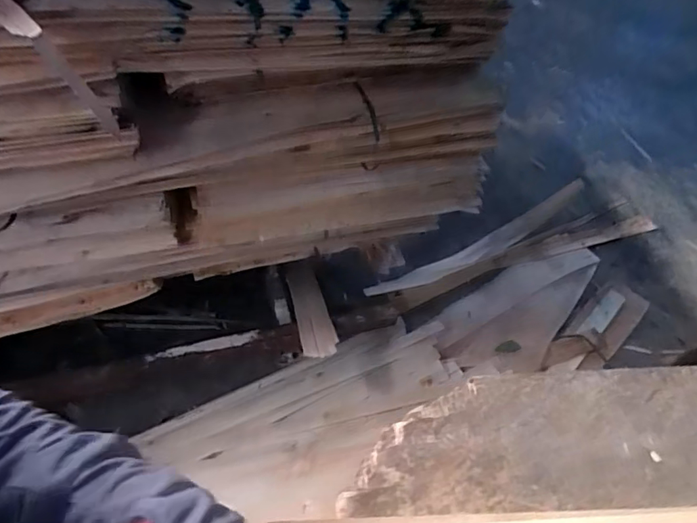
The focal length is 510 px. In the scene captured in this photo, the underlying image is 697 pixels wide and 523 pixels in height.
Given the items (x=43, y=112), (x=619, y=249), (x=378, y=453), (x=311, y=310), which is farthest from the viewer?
(x=619, y=249)

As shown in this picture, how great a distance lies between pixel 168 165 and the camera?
0.84 m

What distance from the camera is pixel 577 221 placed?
1.93 meters

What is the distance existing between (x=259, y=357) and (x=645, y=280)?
1.41 metres

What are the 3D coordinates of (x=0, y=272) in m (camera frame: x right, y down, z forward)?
(-0.582, 0.018, 0.887)

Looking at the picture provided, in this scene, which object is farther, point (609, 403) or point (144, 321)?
point (144, 321)

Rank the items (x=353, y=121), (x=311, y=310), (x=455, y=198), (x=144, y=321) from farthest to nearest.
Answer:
(x=144, y=321) → (x=311, y=310) → (x=455, y=198) → (x=353, y=121)

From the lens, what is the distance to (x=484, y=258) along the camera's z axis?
176.5 centimetres

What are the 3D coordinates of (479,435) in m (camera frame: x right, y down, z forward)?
(0.133, 0.177, 0.512)

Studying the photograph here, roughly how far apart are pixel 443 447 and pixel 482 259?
52.37 inches

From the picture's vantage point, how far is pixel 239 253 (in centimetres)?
106.9

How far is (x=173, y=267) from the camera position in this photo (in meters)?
1.04

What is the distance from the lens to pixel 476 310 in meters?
1.60

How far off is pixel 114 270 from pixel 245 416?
0.51 meters

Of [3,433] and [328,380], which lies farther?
[328,380]

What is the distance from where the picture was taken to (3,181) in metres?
0.77

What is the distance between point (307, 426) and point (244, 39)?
89.1 cm

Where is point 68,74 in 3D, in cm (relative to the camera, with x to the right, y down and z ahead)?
(-34.9, -23.4, 65.7)

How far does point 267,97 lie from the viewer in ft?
3.02

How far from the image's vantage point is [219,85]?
90.8 centimetres

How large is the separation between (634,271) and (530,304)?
1.637 ft

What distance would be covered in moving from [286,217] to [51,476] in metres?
0.78

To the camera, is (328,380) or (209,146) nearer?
(209,146)
